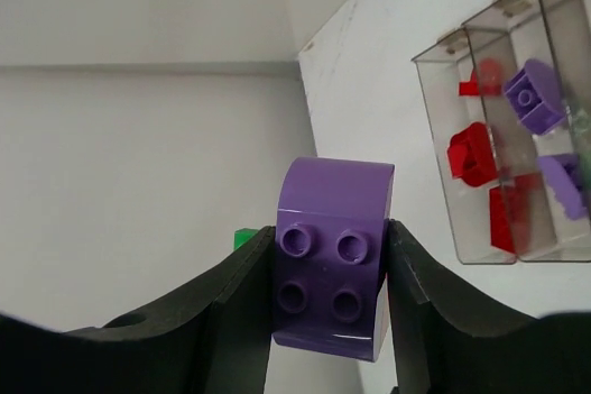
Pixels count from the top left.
If the purple brick near (562, 171) and the purple lego near (335, 203) were both pushed leftward across the camera's view, which of the purple lego near (335, 203) or the purple brick near (562, 171) would be in the lead? the purple lego
When pixel columns are numbered from the right, which object has the smaller column index, the purple lego near (335, 203) or the purple brick near (562, 171)? the purple brick
Would the purple brick near (562, 171) need a longer hook than the purple lego near (335, 203) to pull it in to the camera? yes
First claim: the purple lego near (335, 203) is nearer the camera than the purple brick near (562, 171). Second claim: the purple brick near (562, 171) is nearer the camera than the purple lego near (335, 203). Which is false, the first claim or the second claim? the second claim
